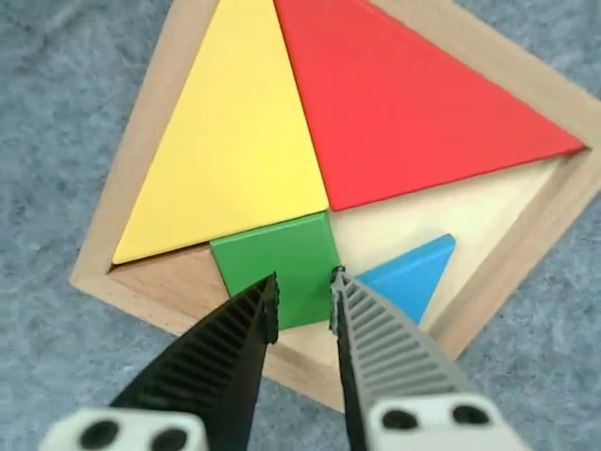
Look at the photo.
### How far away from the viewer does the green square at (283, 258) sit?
12.6 cm

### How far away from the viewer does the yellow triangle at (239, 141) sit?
11.7 cm

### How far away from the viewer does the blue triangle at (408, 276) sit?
13.0 cm

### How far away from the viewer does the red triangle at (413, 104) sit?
11.1 cm

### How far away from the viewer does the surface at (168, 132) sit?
11.8 cm

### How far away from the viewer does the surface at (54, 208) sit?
13.5 cm

